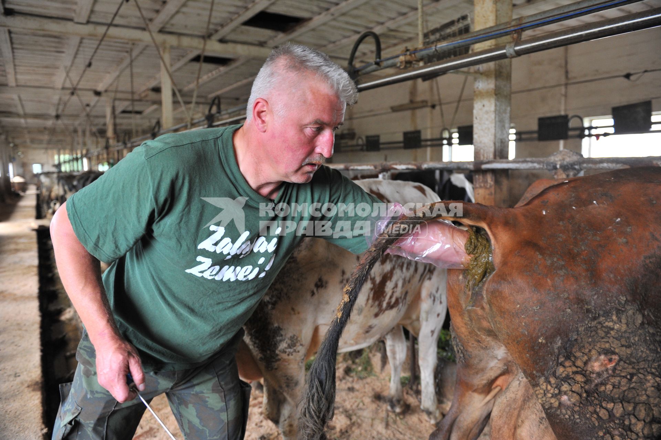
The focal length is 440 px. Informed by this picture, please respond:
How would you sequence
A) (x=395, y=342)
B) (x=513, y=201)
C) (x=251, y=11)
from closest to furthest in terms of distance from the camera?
1. (x=395, y=342)
2. (x=513, y=201)
3. (x=251, y=11)

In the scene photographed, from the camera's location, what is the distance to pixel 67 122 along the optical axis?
21.5 meters

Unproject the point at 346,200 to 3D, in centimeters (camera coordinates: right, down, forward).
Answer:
(7, -8, 187)

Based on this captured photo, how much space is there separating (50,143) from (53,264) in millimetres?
37715

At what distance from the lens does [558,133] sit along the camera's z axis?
7.08 m

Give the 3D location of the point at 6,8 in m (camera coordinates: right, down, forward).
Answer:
(-4.65, -3.04, 6.37)

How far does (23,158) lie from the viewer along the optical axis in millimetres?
45531

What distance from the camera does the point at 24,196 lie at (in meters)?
22.6

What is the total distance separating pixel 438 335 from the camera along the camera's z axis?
10.5ft

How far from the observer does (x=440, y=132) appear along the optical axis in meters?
12.5

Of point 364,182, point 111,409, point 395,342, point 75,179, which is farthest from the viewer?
point 75,179

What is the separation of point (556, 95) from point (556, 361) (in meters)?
10.4

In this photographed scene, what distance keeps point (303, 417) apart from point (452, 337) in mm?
835

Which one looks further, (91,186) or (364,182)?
(364,182)

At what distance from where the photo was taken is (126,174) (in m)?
1.36

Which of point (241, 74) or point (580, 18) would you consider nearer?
point (580, 18)

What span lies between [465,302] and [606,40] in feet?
32.7

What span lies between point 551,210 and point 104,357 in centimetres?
156

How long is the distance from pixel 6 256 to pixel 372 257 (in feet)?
19.1

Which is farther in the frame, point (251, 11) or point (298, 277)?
point (251, 11)

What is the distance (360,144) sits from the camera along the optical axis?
46.5 feet

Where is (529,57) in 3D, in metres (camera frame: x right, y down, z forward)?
(4.68, -3.81, 10.43)

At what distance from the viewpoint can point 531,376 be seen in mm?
1414
